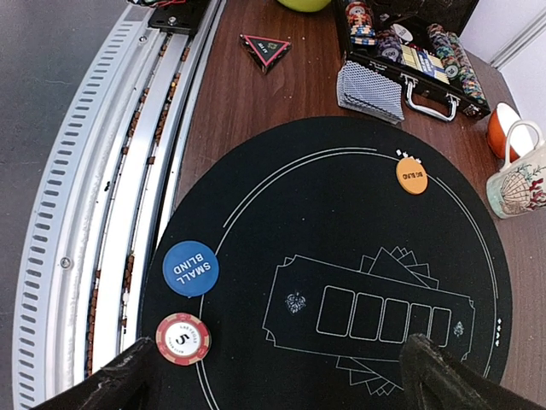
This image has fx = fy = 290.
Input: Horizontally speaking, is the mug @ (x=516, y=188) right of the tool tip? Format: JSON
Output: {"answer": true}
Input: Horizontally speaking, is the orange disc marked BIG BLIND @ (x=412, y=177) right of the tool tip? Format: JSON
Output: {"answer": true}
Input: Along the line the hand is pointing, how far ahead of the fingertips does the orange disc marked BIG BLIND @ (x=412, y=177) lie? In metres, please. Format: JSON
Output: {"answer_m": 0.253}
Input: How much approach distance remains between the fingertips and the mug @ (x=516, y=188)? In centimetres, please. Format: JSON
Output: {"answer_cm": 23.6}
